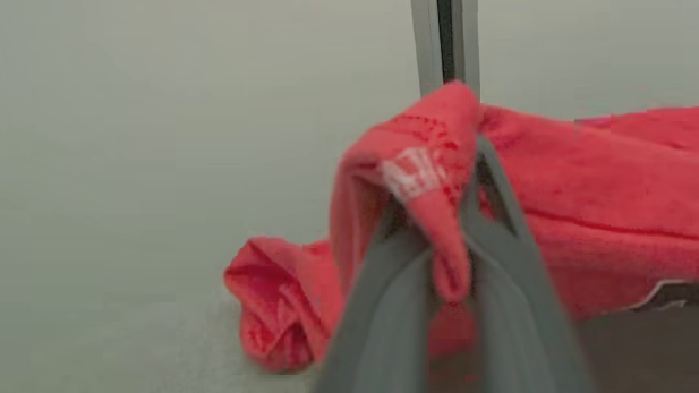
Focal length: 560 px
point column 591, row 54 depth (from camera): 24 inches
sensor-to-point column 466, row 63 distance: 23 inches
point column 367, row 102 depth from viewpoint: 23 inches
